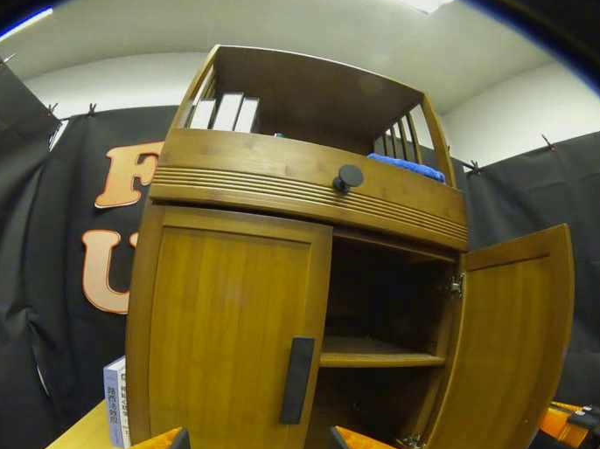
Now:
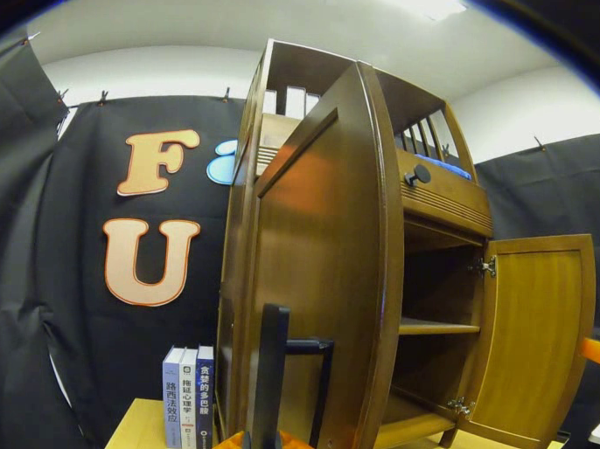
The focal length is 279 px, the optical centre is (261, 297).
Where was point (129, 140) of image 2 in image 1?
[109, 153]
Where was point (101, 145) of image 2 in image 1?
[86, 157]
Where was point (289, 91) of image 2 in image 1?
[226, 97]
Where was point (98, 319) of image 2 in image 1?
[78, 322]
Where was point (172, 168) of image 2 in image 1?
[145, 180]
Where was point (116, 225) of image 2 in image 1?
[93, 236]
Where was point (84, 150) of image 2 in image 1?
[71, 162]
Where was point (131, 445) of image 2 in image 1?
[81, 439]
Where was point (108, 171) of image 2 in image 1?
[90, 183]
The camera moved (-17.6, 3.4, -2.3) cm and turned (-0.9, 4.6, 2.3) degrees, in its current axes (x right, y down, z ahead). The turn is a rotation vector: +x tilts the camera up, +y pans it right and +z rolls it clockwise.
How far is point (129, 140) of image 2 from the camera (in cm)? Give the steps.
Same point in image 1: (109, 153)
Lens distortion: too large to triangulate
Estimated depth ≈ 76.1 cm
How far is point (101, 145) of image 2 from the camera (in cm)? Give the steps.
Same point in image 1: (86, 157)
Lens distortion: too large to triangulate
Estimated depth ≈ 74.6 cm
